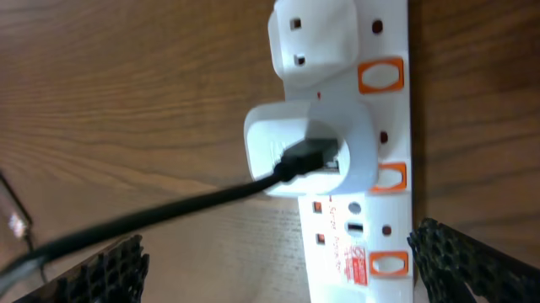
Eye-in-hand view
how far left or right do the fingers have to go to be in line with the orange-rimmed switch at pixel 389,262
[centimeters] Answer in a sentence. To be in line with the orange-rimmed switch at pixel 389,262, the fingertips should slide 7.1 centimeters right.
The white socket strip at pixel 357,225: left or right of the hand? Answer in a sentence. Horizontally, the white socket strip at pixel 357,225 is offset from the gripper to the right.
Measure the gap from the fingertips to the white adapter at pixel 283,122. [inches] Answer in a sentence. The Euclidean distance from the gripper fingertips to the white adapter at pixel 283,122 is 2.3 inches.
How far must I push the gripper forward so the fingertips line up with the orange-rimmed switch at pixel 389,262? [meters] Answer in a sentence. Counting only the direction the gripper points, the orange-rimmed switch at pixel 389,262 is ahead of the jaw tips by 0.046 meters.
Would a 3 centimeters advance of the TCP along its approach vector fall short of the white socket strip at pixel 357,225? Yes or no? Yes
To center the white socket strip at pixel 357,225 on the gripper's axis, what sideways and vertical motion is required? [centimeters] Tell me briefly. Go 5.2 centimeters right and 3.6 centimeters down.
